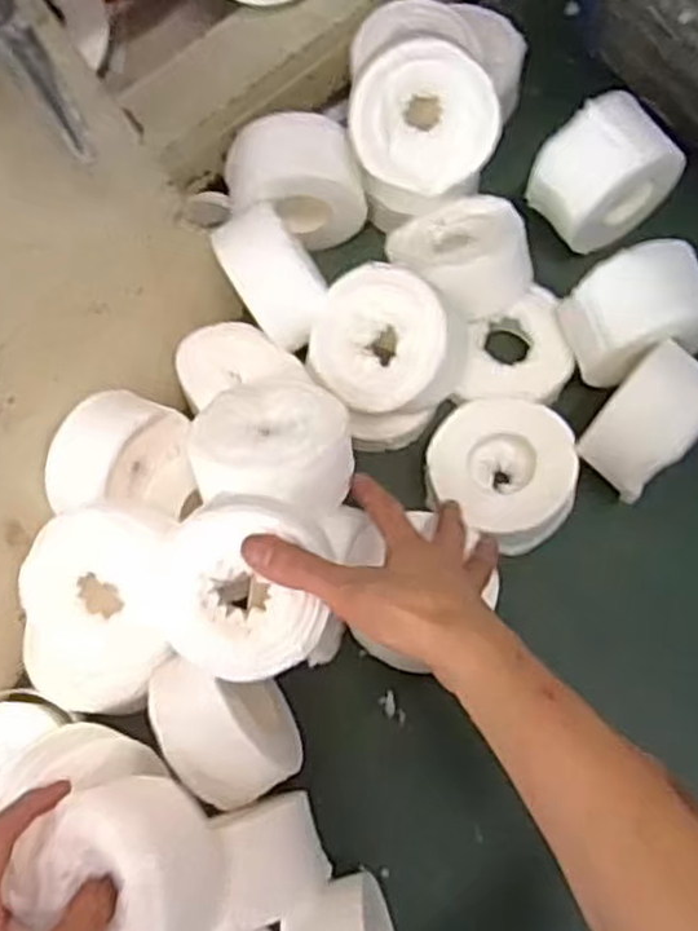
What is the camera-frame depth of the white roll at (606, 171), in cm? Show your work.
Edge pixels: (550, 225), (656, 122)
Real span across the view ~ 10.9 cm
Span in the image = sqrt((656 - 550)**2 + (225 - 122)**2) = 148 px
Focal length ~ 900 px
Distance from the camera = focal length * real span / span in the image = 900 * 10.9 / 148 = 66.3 cm
